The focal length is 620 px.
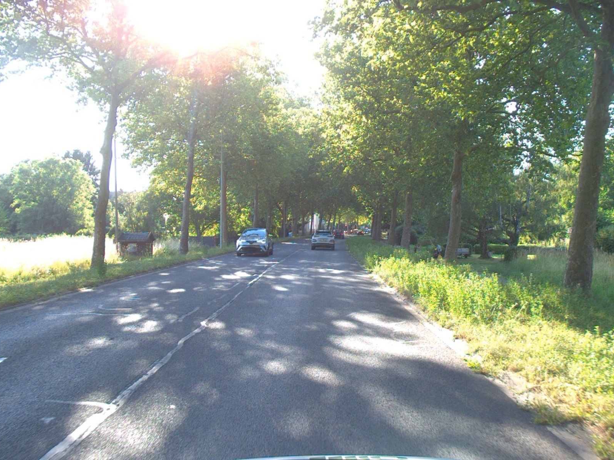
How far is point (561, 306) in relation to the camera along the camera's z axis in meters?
10.9

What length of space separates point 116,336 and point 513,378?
531 cm

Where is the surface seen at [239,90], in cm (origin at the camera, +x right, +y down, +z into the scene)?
(-343, -680, 3167)

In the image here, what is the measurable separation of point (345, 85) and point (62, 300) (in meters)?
13.2

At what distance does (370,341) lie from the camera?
8.59 m

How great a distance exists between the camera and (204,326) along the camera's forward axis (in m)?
9.63

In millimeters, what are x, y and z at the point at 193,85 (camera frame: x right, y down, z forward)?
(-5432, -6636, 30004)

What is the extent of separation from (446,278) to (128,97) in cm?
1598

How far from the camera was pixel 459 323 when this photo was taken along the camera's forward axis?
378 inches

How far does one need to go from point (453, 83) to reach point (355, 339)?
12.1 metres

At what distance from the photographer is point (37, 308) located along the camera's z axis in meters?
11.6

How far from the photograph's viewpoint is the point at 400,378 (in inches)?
257

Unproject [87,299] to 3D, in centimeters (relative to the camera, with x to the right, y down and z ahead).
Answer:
(-455, 138, 1300)

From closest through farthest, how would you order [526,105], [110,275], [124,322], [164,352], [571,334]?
[164,352] → [571,334] → [124,322] → [110,275] → [526,105]

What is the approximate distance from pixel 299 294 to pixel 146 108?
52.8 ft

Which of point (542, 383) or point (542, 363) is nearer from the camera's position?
point (542, 383)

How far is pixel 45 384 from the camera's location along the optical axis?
610 centimetres

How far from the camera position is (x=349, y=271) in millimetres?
23415

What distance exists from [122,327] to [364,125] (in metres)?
17.4

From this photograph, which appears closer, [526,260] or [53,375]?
[53,375]

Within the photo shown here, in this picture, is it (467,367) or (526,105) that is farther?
(526,105)

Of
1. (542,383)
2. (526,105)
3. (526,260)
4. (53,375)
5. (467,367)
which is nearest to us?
(542,383)

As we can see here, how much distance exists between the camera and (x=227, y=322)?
10174 mm
